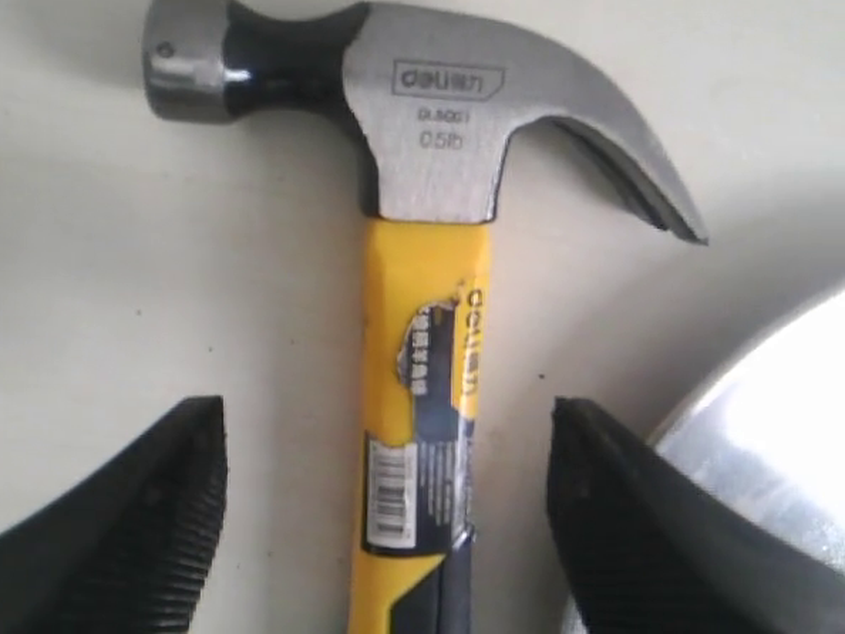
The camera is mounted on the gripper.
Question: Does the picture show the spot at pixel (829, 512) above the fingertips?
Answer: no

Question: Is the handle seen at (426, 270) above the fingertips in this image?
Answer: yes

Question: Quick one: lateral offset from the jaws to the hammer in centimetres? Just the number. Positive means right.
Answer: 0.6

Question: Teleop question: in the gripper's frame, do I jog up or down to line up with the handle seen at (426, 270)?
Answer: up

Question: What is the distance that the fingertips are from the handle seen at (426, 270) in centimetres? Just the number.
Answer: 3.3

